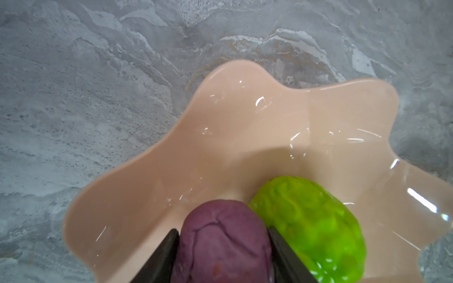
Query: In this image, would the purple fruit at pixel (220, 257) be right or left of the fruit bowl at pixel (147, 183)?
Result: Right.
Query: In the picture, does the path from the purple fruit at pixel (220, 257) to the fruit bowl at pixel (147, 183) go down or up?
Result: Up.
